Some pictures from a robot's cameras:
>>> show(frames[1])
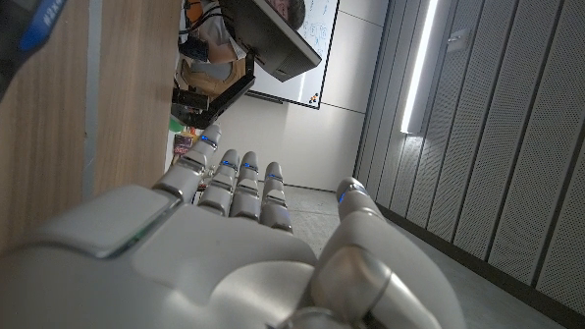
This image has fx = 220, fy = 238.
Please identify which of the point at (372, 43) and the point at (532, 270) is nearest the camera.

The point at (532, 270).

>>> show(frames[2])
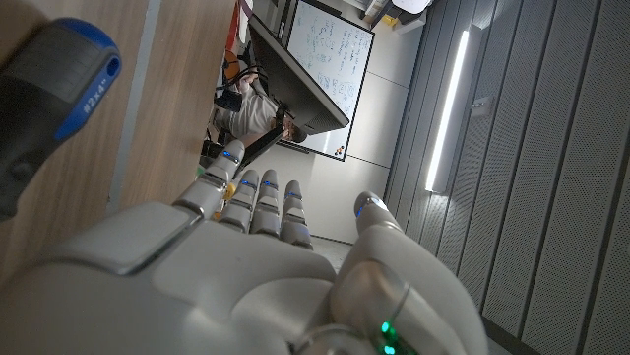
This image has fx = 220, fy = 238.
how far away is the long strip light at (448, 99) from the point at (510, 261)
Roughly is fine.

Approx. 1.1 m.

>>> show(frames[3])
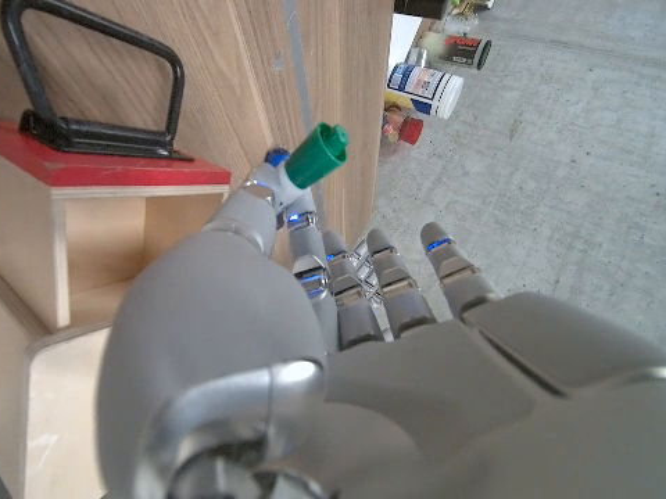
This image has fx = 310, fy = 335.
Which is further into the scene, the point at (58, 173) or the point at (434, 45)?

The point at (434, 45).

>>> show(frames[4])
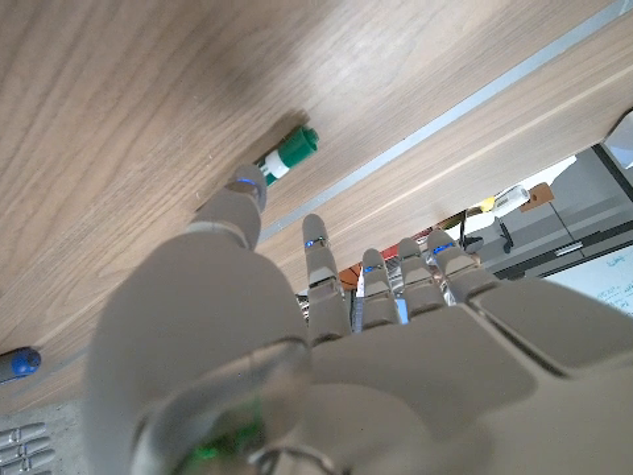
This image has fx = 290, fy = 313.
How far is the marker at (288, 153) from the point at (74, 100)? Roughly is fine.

Approx. 0.1 m.

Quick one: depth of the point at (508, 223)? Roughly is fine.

Approx. 2.0 m.

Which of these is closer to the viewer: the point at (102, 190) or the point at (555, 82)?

The point at (102, 190).

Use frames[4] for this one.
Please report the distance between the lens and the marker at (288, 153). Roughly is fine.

Approx. 0.2 m.

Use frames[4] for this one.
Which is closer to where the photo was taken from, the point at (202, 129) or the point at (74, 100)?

The point at (74, 100).

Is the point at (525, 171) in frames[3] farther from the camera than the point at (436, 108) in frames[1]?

Nope.

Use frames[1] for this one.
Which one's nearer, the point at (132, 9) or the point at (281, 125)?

The point at (132, 9).

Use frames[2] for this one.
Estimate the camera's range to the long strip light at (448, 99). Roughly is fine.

Approx. 1.7 m.

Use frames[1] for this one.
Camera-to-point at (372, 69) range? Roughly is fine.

Approx. 2.4 m.

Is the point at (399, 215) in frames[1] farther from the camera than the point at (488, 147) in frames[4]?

Yep.

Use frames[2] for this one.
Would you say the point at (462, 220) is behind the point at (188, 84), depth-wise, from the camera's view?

Yep.

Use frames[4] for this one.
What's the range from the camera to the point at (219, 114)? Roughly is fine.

Approx. 0.2 m.

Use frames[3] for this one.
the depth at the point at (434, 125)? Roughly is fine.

Approx. 1.2 m.

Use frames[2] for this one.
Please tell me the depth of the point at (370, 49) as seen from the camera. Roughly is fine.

Approx. 2.1 m.

